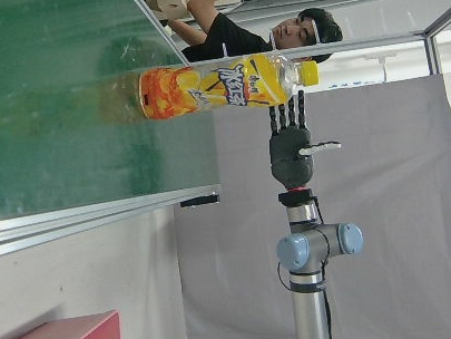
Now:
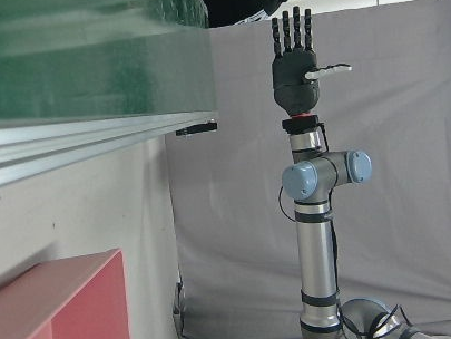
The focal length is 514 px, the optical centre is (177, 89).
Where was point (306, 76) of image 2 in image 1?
[300, 152]
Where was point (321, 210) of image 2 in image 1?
[314, 280]
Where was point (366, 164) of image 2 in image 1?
[358, 236]
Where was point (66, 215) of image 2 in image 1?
[73, 280]
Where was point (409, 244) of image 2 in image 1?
[411, 317]
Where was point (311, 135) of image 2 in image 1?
[306, 208]
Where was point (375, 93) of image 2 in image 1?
[372, 166]
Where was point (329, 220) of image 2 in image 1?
[321, 290]
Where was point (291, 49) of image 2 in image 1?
[286, 127]
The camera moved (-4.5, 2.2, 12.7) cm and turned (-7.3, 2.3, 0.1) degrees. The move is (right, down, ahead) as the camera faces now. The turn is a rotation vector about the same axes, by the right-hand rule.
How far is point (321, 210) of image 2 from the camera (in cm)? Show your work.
In image 1: (314, 280)
Lens distortion: small
Corrected for the turn = (314, 280) rotated by (7.3, -2.3, -0.1) degrees = (288, 207)
Shift in x = 288 - 321 = -33 px
Pixels from centre = 288 - 177 = 111 px
Depth = (focal length * move right - pixels from centre * move ahead) / shift = (514 * (-4.5) - 111 * 12.7) / (-33) = (-2313 - 1409.7) / (-33) = -3722.7 / (-33) = 112.8 cm
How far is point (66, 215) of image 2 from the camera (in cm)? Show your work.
In image 1: (73, 280)
Lens distortion: small
Corrected for the turn = (73, 280) rotated by (7.3, -2.3, -0.1) degrees = (56, 210)
Shift in x = 56 - 66 = -10 px
Pixels from centre = 56 - 177 = -121 px
Depth = (focal length * move right - pixels from centre * move ahead) / shift = (514 * (-4.5) - (-121) * 12.7) / (-10) = (-2313 - (-1536.7)) / (-10) = -776.3 / (-10) = 77.6 cm
